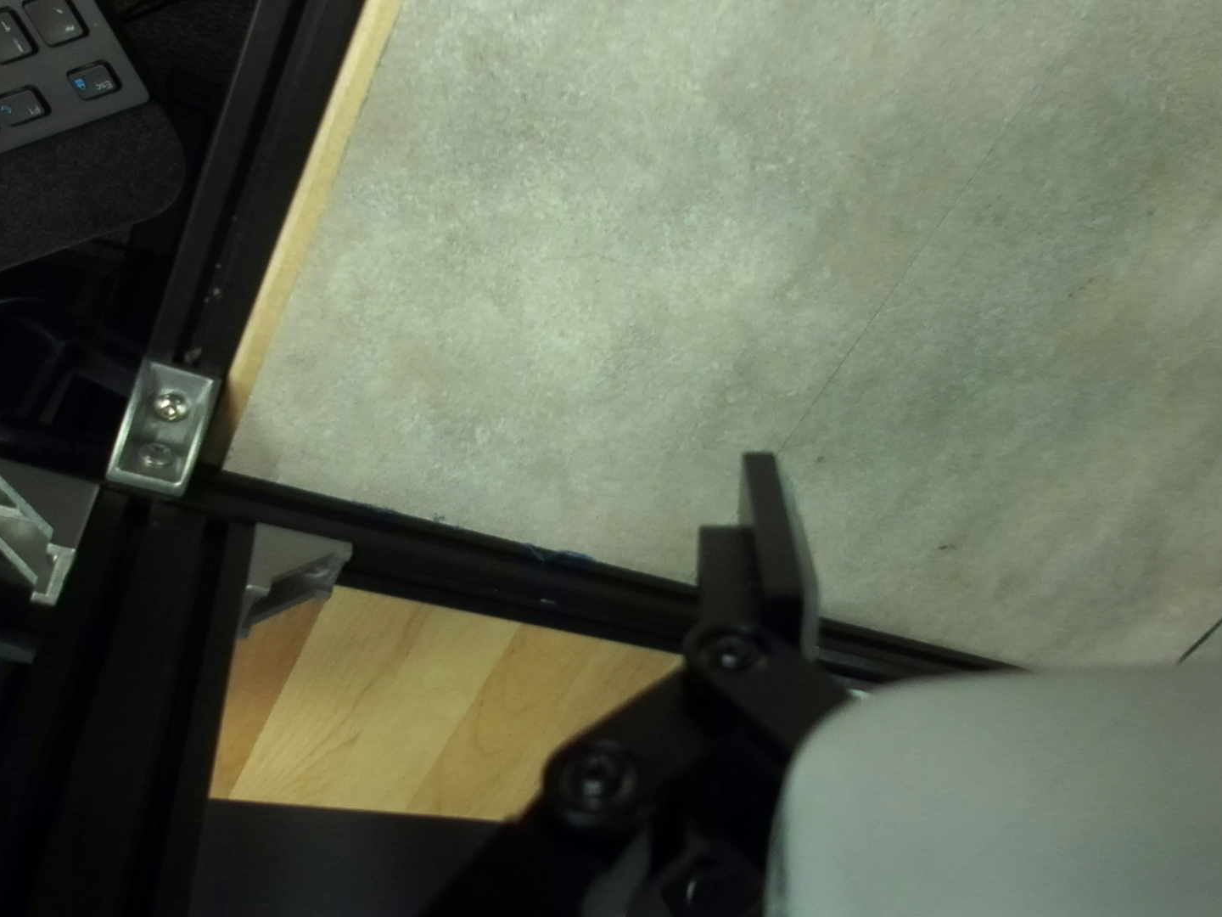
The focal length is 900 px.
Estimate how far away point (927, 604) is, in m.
0.402
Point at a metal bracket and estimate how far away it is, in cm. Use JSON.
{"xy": [173, 393], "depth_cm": 24.7}
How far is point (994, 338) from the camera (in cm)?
32.2
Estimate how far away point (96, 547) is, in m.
0.225
